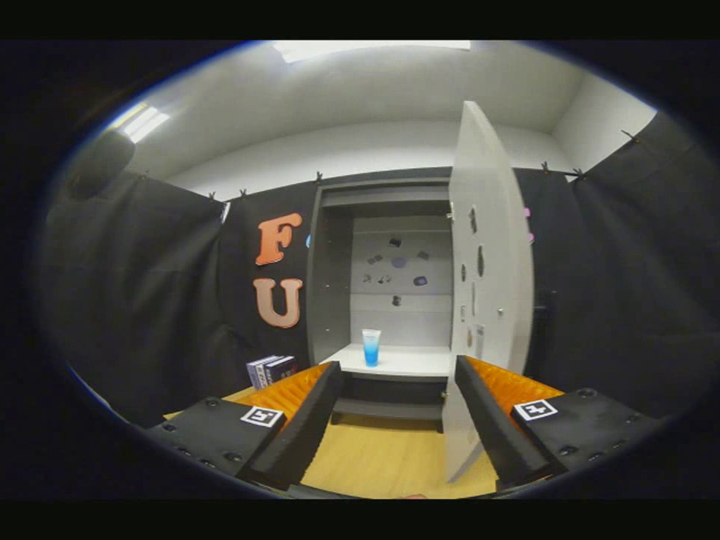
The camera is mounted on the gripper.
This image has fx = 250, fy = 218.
The photo places point (577, 321) at a depth of 0.77 m.
Between point (566, 388) and point (535, 177), the one closer to the camera is point (566, 388).
The Euclidean distance from point (209, 206) to point (238, 231) measures 0.33 m.
The distance between the lens and point (232, 274) is 1.47 m.
From the lens, point (262, 279) is about 1.39 m away.
The distance between the camera and point (238, 231) comes out to 1.51 m.
Seen from the camera, point (209, 206) lies at a depth of 1.46 m.
